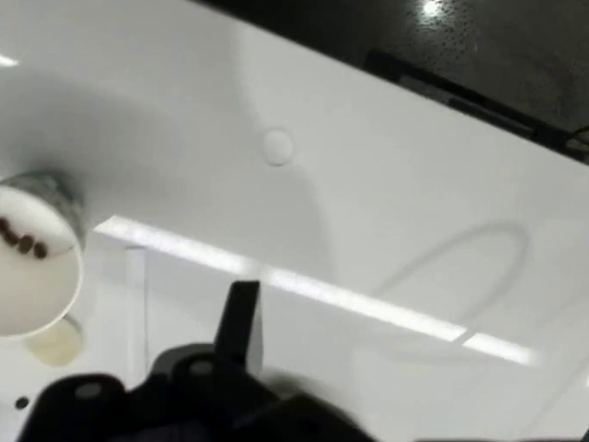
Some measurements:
The camera is separated from the counter at x=171, y=130 by 45 cm.
Taking depth into account, the point at x=439, y=66 and the counter at x=171, y=130 are 100 cm apart.
Depth comparison of the point at x=469, y=293 and the point at x=439, y=66: the farther is the point at x=439, y=66.
Seen from the camera, the point at x=562, y=290 lies at a depth of 53 cm.
Measured from the camera, the point at x=513, y=145 is 49 cm away.
Along the camera's viewing axis, the point at x=90, y=94 is 44 cm out.
The point at x=331, y=405 is at a depth of 53 cm.
